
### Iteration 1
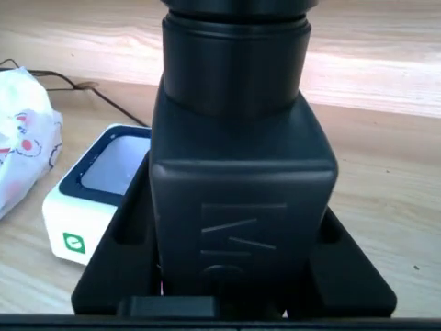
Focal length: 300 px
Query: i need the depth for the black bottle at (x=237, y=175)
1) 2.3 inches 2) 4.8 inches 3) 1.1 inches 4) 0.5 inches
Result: 1)

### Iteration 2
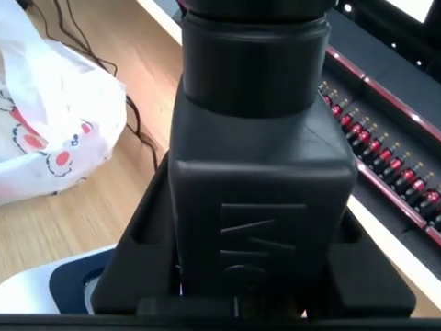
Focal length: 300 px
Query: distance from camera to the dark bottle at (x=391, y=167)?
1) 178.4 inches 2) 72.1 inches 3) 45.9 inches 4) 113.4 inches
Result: 2)

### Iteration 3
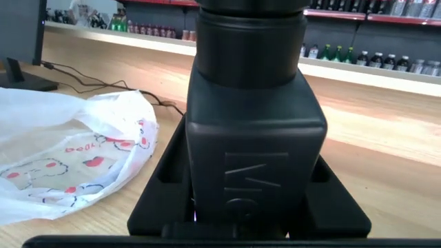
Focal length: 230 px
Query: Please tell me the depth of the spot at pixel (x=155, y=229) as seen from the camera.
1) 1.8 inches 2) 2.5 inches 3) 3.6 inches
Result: 2)
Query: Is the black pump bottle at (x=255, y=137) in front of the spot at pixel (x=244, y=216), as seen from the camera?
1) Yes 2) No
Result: 1)
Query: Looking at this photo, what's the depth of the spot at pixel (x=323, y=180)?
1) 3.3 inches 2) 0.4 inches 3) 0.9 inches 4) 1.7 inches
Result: 1)
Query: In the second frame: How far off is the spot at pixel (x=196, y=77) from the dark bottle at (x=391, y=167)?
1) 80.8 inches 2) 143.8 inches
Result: 1)

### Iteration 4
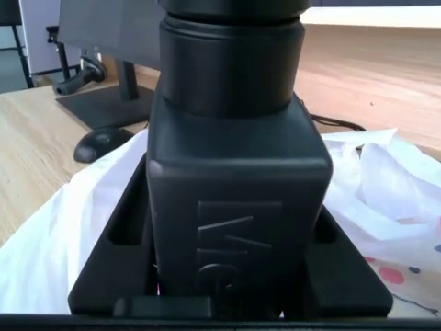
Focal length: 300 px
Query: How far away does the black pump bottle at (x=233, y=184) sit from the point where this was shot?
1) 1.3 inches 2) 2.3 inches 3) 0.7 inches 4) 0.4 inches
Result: 2)

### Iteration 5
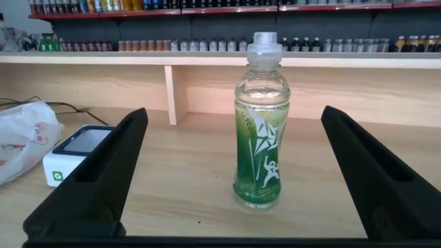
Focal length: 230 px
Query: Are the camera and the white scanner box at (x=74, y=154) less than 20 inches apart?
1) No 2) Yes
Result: 2)
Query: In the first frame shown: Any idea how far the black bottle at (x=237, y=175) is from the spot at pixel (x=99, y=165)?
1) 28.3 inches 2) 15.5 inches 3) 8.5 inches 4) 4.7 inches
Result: 3)
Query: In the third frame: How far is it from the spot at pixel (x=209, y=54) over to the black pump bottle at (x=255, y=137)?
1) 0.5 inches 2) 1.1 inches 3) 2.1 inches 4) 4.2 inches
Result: 2)
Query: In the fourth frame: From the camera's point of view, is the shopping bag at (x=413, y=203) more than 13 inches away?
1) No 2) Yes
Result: 1)
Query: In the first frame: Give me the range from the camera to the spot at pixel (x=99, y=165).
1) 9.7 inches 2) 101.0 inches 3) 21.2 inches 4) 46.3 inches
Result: 1)
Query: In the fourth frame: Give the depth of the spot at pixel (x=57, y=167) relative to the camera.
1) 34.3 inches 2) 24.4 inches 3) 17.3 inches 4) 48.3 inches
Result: 3)
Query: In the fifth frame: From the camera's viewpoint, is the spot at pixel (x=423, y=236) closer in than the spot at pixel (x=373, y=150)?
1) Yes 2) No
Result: 1)
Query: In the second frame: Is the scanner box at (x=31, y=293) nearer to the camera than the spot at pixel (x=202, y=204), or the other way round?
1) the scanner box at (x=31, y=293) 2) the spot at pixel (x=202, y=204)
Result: 2)
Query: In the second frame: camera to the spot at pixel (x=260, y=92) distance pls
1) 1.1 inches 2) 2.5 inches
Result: 2)
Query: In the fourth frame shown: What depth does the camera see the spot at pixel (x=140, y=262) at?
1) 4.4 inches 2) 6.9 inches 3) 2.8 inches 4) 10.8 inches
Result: 3)
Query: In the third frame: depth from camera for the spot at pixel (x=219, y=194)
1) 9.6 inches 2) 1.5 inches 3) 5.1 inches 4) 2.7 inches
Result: 4)
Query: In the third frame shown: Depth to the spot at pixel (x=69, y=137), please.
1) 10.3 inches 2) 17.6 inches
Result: 2)
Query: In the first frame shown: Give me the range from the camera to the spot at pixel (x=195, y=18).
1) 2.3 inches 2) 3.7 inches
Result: 1)
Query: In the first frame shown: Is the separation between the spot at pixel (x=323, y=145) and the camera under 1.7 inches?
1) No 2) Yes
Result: 1)
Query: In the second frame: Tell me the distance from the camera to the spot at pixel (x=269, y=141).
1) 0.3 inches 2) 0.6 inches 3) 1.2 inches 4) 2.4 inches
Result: 4)
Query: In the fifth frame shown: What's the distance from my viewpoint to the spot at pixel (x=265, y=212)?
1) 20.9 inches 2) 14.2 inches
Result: 2)
